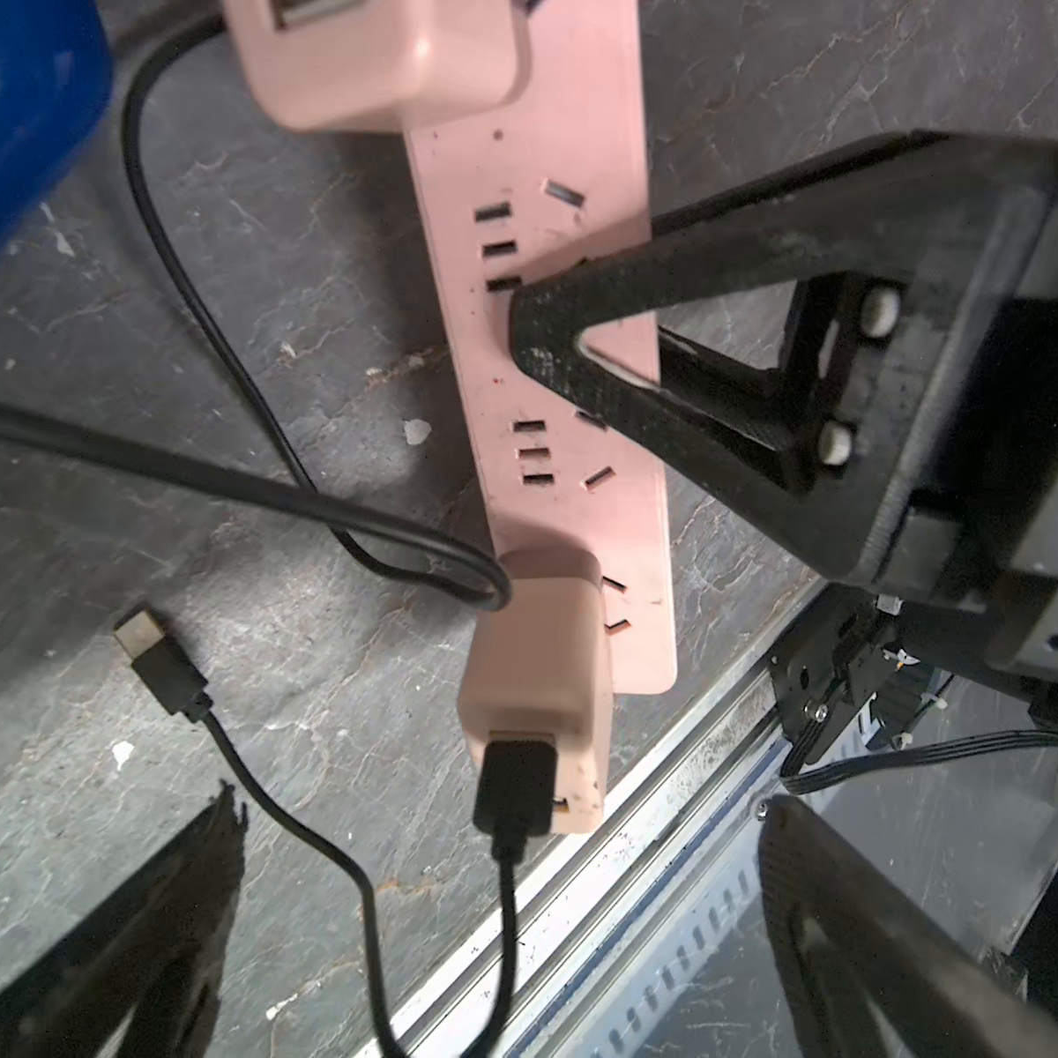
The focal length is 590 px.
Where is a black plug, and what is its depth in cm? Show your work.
Pixel: (518, 765)
Edge pixels: (476, 796), (553, 806)
Size in the image = sqrt((553 - 476)^2 + (806 - 796)^2) = 78 px
Actual size ≈ 1.4 cm
Depth = focal length * actual size / size in the image = 590 * 1.4 / 78 = 10.6 cm
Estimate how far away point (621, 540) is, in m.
0.141
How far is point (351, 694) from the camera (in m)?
0.160
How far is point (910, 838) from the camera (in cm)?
38.9
